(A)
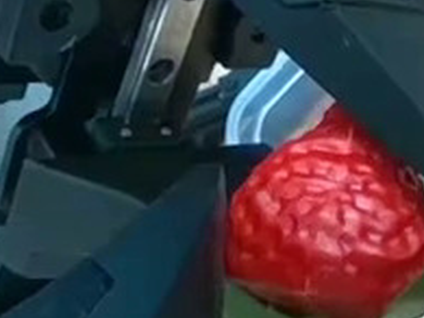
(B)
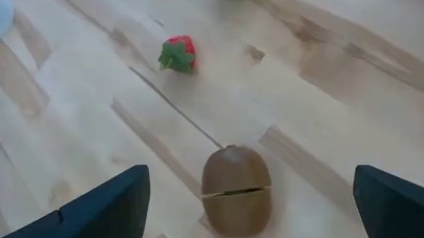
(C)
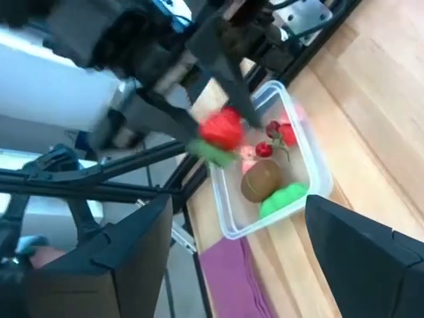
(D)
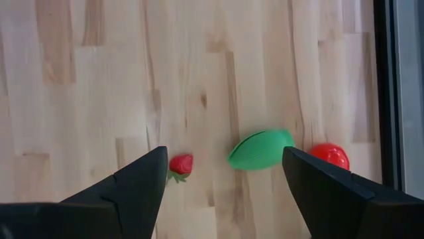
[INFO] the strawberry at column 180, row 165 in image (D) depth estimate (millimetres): 280
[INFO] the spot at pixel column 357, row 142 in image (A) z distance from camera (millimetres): 96
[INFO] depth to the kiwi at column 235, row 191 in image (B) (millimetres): 228
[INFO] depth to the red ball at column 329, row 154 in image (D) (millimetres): 295
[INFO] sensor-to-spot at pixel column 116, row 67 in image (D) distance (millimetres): 296
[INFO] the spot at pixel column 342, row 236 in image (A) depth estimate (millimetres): 88
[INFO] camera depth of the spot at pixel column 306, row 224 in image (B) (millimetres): 243
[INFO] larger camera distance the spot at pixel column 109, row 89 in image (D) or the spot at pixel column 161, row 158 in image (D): spot at pixel column 109, row 89 in image (D)
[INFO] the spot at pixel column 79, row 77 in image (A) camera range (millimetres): 147
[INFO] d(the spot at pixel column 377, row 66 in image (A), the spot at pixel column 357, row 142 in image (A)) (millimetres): 11
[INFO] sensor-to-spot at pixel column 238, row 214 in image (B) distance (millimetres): 227
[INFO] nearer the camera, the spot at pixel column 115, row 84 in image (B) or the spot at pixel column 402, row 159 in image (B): spot at pixel column 402, row 159 in image (B)
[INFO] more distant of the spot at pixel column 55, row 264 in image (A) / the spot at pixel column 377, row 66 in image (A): spot at pixel column 55, row 264 in image (A)
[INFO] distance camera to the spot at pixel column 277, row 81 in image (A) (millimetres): 417
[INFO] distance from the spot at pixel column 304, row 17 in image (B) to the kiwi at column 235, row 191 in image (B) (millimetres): 158
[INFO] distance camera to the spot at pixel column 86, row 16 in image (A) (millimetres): 138
